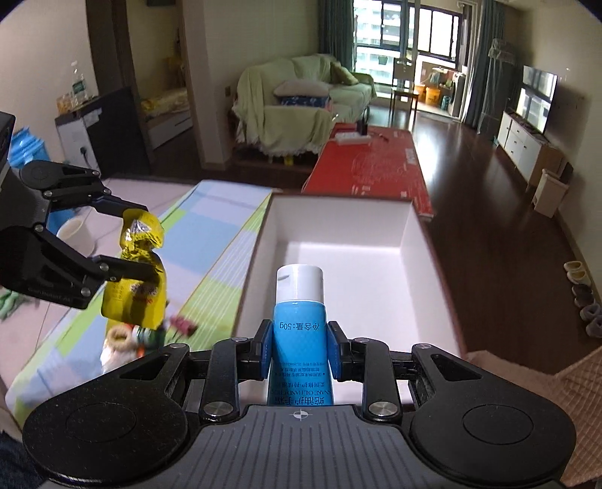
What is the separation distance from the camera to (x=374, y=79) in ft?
13.206

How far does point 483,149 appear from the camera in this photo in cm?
296.9

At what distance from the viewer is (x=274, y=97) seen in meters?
2.079

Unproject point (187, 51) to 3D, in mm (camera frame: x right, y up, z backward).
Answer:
(-888, 1648, -1634)

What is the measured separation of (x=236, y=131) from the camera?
7.412 ft

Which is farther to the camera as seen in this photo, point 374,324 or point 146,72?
point 146,72

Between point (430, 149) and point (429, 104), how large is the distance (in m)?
2.552

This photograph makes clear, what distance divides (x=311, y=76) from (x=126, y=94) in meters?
2.570

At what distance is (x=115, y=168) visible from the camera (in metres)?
1.007

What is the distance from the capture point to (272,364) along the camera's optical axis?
0.410 ft

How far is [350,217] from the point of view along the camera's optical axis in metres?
0.487

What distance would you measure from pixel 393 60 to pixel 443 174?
8.402 feet

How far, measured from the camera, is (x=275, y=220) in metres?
0.486

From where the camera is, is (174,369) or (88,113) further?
(88,113)

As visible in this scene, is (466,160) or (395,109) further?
(395,109)

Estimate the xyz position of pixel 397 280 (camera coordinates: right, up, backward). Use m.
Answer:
(0.169, -0.035, -0.469)

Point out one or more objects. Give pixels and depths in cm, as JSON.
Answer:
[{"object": "blue hand-cream tube", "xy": [300, 327], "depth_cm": 12.8}, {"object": "white-lined box", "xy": [339, 263], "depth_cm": 50.1}]

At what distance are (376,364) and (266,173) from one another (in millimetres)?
2352
